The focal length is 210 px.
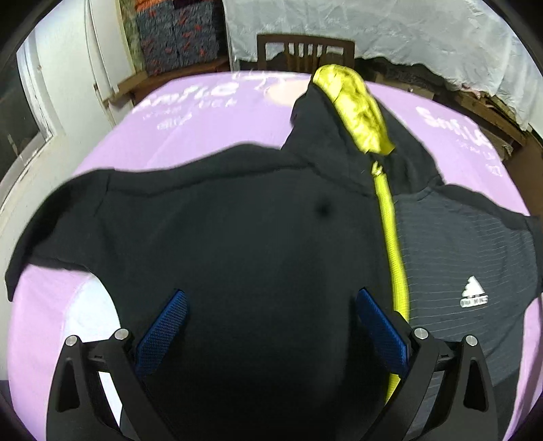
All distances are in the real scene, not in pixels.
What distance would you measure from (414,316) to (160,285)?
0.183m

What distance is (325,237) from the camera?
147 mm

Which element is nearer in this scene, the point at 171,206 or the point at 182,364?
the point at 182,364

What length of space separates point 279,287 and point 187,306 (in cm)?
6.1

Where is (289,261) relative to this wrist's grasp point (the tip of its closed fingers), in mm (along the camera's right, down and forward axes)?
(11, -15, 7)

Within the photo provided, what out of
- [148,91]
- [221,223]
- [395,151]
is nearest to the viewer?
[221,223]

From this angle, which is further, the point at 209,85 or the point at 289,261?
the point at 209,85

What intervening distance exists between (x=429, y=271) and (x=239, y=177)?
0.179 m

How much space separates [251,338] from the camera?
11.1 cm

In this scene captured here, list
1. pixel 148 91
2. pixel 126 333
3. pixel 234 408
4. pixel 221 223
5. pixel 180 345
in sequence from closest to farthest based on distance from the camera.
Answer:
pixel 126 333
pixel 234 408
pixel 180 345
pixel 221 223
pixel 148 91

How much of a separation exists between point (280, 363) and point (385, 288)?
8.5 cm

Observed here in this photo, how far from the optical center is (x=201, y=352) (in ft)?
0.346

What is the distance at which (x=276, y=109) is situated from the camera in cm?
27.9

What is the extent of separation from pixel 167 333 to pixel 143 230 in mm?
105

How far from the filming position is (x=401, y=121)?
0.919 feet

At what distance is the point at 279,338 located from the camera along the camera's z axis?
11.1 cm

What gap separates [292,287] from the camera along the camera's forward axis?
5.04 inches

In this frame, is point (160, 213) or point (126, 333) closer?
point (126, 333)

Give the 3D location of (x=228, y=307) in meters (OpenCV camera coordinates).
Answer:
(-0.028, 0.048, 0.122)

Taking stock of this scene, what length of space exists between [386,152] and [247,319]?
215 millimetres

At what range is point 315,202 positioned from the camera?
0.164 meters

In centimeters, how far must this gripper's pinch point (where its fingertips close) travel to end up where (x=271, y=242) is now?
3.1

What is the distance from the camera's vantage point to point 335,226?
15.2 cm

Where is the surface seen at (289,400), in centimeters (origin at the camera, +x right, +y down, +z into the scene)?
(0.9, 9.6, 8.9)

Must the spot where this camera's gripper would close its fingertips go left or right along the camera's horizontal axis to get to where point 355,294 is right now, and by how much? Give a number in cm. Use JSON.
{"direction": "right", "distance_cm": 5.4}

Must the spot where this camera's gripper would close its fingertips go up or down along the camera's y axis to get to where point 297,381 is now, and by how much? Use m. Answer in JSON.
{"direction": "down", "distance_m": 0.050}

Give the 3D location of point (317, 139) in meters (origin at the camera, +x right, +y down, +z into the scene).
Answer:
(0.047, -0.097, 0.203)
